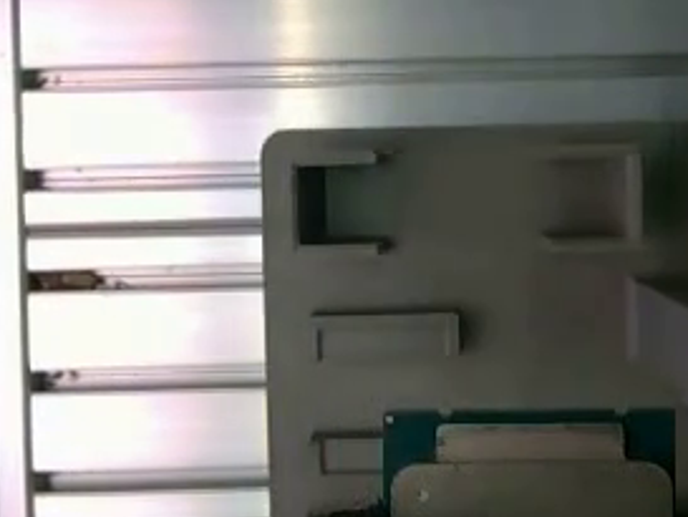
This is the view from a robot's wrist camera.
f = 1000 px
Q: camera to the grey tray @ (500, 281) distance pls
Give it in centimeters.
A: It's 38.6cm away.
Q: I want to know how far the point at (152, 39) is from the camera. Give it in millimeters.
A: Depth: 398mm.
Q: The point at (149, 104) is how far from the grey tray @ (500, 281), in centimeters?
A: ~15.4cm
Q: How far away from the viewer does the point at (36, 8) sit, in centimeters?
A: It's roughly 40.1cm from the lens.
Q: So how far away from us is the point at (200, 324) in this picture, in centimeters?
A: Looks like 40.6cm.
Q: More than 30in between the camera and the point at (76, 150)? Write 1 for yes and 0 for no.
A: 0
